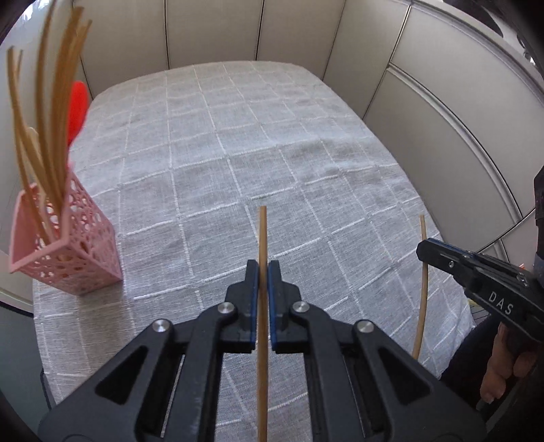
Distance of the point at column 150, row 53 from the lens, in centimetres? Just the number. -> 56.0
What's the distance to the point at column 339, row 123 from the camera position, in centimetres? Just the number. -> 34.0
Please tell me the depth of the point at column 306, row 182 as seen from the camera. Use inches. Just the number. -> 9.9
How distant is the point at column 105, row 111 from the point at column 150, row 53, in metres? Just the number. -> 0.505
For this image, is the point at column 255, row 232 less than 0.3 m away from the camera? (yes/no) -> yes
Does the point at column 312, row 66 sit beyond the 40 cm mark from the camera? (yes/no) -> yes
